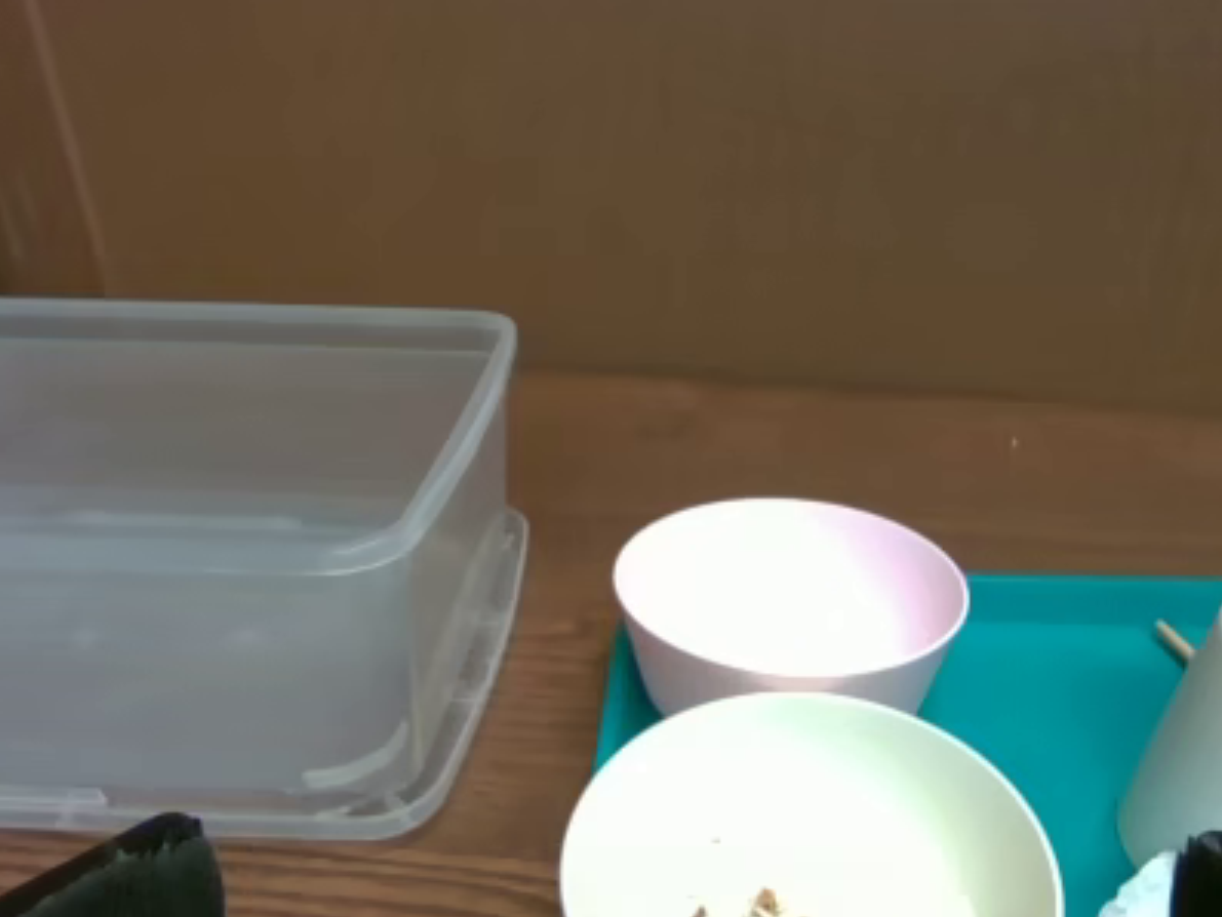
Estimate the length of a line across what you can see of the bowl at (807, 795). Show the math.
Actual size ~ 12.1 cm
Edge pixels: (561, 881), (1057, 876)
Size in the image = sqrt((1057 - 561)**2 + (881 - 876)**2) = 496 px
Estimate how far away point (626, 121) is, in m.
0.550
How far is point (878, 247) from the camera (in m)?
0.574
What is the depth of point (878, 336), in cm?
60.3
